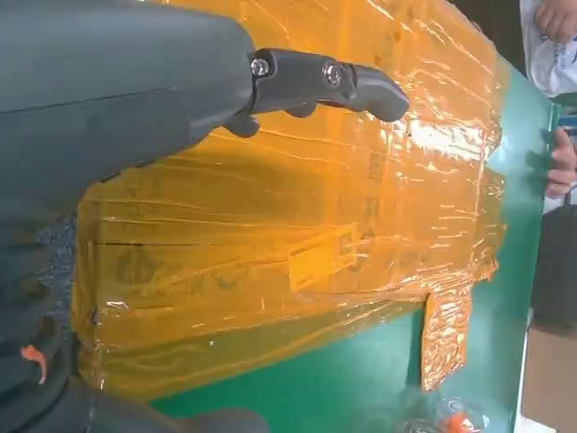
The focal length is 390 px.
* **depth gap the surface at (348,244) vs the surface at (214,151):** 10 cm
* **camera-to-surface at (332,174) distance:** 30 cm
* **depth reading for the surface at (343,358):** 34 cm
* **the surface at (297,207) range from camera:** 28 cm
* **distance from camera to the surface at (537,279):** 76 cm
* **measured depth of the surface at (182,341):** 23 cm
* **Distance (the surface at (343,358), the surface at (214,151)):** 22 cm
